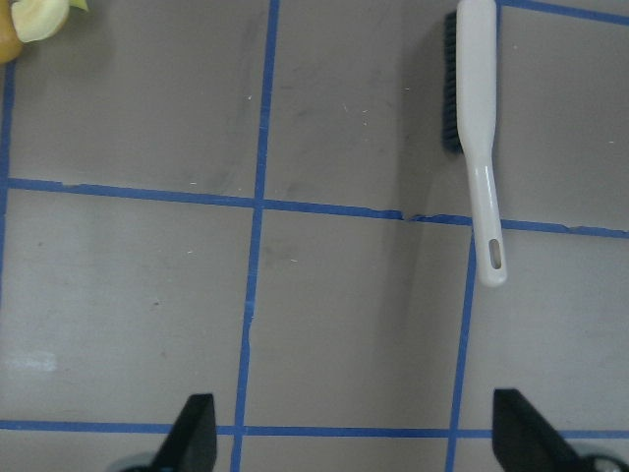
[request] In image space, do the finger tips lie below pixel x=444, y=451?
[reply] No.
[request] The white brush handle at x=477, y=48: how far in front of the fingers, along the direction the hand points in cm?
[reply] About 29.6 cm.
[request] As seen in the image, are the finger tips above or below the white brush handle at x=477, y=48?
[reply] The finger tips appear below the white brush handle at x=477, y=48 in the image.
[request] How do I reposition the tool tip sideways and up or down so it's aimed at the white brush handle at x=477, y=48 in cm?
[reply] Translate 14.1 cm to the right and 21.2 cm up.
